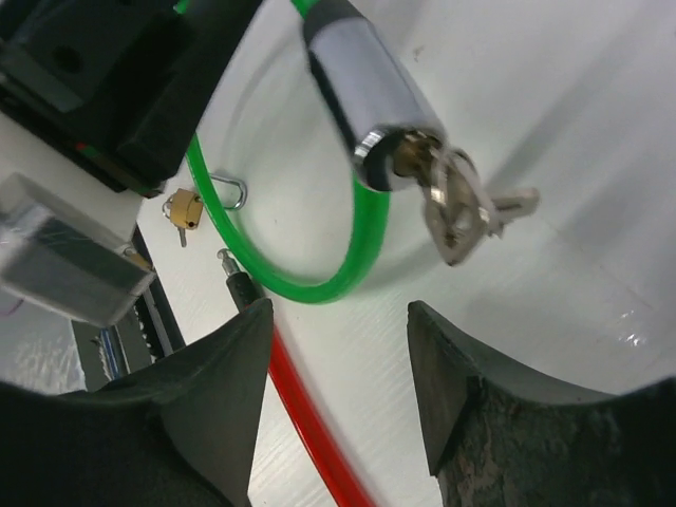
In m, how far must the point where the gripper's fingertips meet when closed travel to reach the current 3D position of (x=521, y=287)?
0.080

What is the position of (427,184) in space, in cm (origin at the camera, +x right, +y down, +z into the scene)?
(1.7, -1.5, 8.4)

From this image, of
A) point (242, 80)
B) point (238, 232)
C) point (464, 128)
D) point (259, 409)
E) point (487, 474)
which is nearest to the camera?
point (487, 474)

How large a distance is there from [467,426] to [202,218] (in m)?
0.296

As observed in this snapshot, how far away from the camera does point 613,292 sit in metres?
0.152

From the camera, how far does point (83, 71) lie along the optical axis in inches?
5.10

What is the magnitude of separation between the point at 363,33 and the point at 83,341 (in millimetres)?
471

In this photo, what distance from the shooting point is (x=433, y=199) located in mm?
82

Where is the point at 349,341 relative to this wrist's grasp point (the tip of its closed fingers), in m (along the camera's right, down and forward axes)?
(0.005, 0.027, 0.077)

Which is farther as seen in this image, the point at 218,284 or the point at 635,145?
the point at 218,284

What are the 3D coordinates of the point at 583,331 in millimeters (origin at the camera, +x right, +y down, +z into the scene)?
(92, 28, 157)

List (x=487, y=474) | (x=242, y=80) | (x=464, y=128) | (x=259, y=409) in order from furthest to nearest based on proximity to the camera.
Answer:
(x=242, y=80), (x=464, y=128), (x=259, y=409), (x=487, y=474)

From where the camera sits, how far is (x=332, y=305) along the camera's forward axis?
0.236 metres

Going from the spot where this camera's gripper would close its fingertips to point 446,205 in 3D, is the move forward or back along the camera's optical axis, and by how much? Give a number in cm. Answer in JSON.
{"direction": "back", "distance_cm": 6.9}

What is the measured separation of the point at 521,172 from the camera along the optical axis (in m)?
0.179

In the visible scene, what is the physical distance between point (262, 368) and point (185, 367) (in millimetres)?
47

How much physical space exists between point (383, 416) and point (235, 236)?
0.521 feet

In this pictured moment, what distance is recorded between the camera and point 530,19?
0.606ft

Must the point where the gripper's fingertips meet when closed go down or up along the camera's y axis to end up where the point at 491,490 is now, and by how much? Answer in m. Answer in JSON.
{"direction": "down", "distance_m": 0.023}

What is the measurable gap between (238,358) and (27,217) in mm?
66

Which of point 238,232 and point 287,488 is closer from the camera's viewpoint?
point 287,488

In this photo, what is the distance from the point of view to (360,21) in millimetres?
98

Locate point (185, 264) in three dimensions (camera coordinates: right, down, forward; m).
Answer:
(-0.129, 0.005, 0.340)

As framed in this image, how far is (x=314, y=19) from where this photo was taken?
0.102 metres

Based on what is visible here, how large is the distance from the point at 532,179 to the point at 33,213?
0.178 meters

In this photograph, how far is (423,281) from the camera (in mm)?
202

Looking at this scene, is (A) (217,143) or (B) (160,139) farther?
(A) (217,143)
